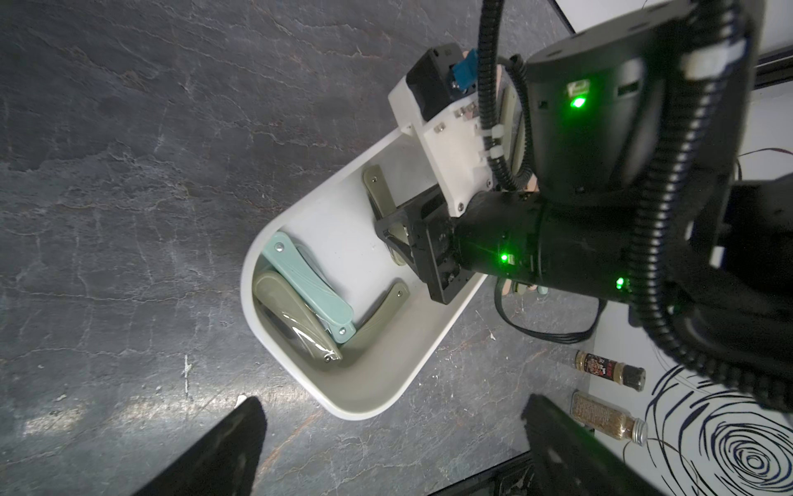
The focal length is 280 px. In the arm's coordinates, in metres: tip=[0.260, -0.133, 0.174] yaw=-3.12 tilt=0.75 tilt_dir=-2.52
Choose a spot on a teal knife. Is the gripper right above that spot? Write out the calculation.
Teal knife: pixel (307, 288)
Where the gripper would land: (277, 310)
Error right in the picture ≈ 0.023 m
Error up in the picture ≈ 0.013 m
Picture right, in the arm's axes = (cos(yaw), sin(yaw)) = (cos(-3.12), sin(-3.12)) = (-1.000, -0.022)
Picture up, in the arm's axes = (-sin(yaw), cos(yaw)) = (0.022, -1.000)
Move = error right × picture right + error up × picture up = 0.023 × (-1.000, -0.022) + 0.013 × (0.022, -1.000) = (-0.023, -0.014) m
Target = tip + move = (0.260, -0.133) + (-0.023, -0.014) = (0.237, -0.147) m
Length of the move = √((-0.023)² + (-0.014)²) = 0.027 m
Lined up (within 0.02 m)? 0.027 ≥ 0.02, so no
